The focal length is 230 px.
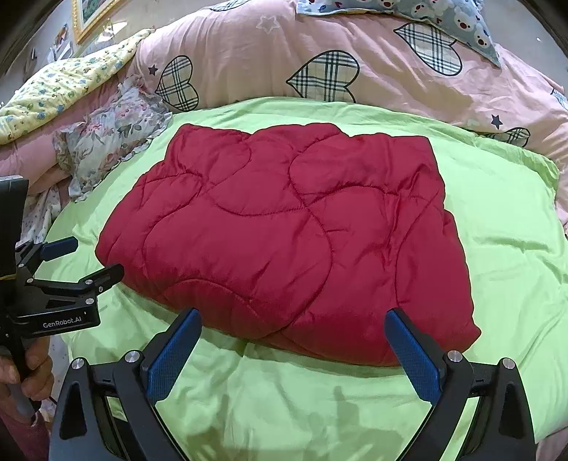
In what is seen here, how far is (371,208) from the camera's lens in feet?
0.704

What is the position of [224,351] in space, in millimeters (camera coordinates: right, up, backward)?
(-71, -140, -230)

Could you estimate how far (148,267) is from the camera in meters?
0.223

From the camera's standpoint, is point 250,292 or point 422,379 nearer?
point 422,379

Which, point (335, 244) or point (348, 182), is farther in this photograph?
point (348, 182)

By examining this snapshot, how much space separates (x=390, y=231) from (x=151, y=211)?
0.281 m

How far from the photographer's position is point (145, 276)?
0.227m

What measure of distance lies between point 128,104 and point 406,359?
2.932 ft

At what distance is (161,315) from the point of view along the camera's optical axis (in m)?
0.281

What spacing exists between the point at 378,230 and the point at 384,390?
15.7 cm

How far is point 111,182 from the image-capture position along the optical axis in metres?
0.522

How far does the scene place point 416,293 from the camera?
6.05 inches

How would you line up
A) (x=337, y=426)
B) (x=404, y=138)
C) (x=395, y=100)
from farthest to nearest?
(x=395, y=100), (x=404, y=138), (x=337, y=426)

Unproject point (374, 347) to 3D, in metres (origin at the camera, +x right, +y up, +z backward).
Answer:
(0.072, -0.094, -0.153)

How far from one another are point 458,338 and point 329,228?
0.154 meters

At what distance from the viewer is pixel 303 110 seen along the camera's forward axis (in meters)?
0.540

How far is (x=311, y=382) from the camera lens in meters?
0.184

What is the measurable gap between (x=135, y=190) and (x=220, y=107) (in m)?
0.458

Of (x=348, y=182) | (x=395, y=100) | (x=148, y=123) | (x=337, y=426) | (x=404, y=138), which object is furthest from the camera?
(x=148, y=123)

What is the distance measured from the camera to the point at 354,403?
15.8 cm

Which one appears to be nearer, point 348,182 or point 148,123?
point 348,182

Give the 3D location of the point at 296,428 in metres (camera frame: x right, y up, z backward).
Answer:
(0.011, -0.186, -0.151)

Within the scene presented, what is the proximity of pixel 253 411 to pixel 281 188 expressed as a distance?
239mm
